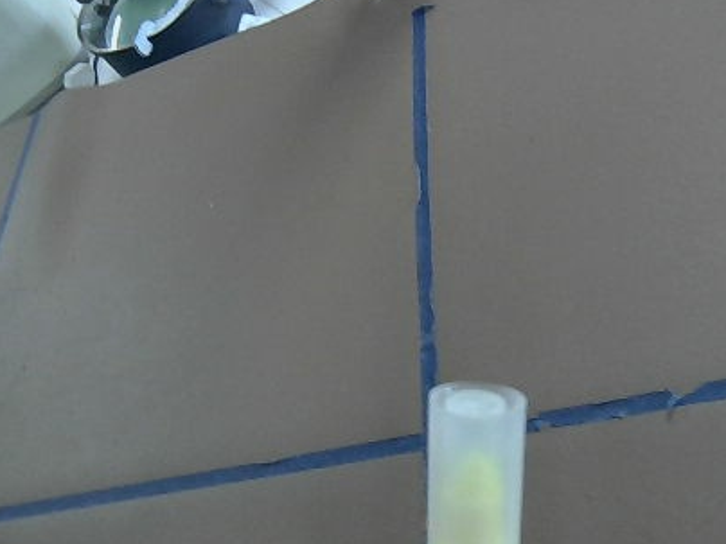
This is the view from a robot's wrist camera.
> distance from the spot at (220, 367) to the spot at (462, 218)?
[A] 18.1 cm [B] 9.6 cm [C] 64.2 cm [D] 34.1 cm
A
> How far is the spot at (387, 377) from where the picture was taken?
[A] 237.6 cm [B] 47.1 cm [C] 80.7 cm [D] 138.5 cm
B
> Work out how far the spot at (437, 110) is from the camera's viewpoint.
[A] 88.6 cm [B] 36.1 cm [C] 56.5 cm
C
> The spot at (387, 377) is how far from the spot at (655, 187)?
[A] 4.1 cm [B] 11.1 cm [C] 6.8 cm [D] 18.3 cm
D
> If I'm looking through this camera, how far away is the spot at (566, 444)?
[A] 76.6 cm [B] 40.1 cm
B
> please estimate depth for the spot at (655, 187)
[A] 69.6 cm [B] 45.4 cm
B
